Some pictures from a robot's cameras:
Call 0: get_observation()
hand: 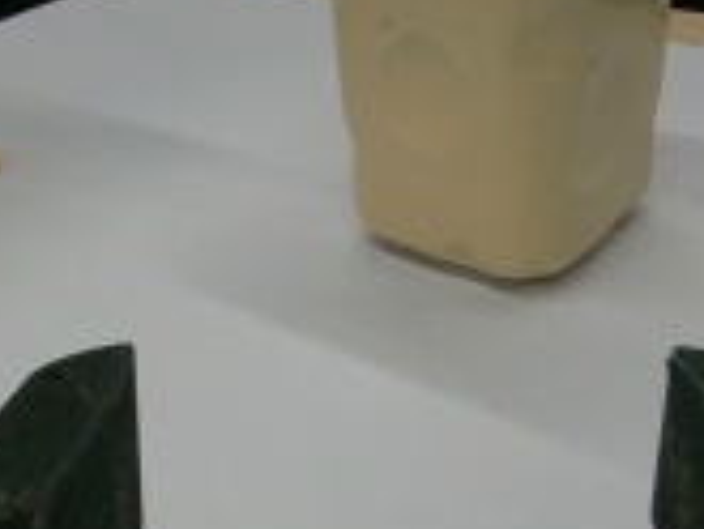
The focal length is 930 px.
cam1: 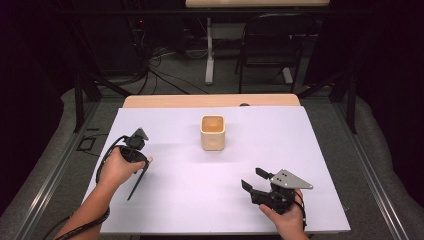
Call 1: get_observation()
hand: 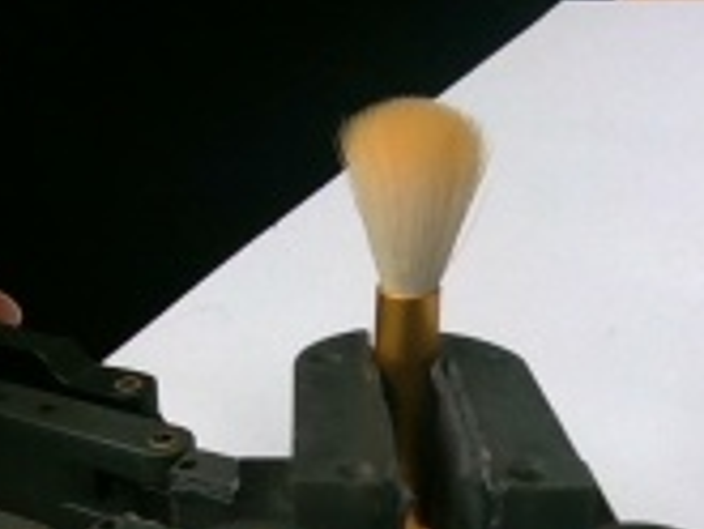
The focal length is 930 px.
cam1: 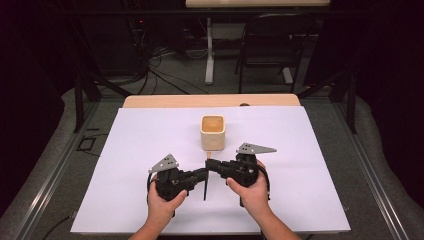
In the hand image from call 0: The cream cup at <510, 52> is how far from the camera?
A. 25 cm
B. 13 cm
A
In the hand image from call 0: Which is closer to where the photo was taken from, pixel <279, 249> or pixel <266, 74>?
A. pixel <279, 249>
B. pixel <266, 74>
A
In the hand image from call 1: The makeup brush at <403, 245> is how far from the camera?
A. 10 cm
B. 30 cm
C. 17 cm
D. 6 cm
A
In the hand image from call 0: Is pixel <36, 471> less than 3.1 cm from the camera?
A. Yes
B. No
B
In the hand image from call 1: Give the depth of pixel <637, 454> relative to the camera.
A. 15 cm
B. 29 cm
B
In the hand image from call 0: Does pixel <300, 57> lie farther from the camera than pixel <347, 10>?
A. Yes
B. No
A
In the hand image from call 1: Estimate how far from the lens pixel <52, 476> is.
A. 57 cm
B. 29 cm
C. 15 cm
C
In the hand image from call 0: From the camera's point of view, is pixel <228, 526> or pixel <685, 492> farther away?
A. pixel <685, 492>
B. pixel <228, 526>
B
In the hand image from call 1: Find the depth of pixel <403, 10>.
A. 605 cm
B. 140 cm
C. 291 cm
B
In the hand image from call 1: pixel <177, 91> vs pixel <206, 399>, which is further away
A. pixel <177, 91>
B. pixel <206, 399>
A
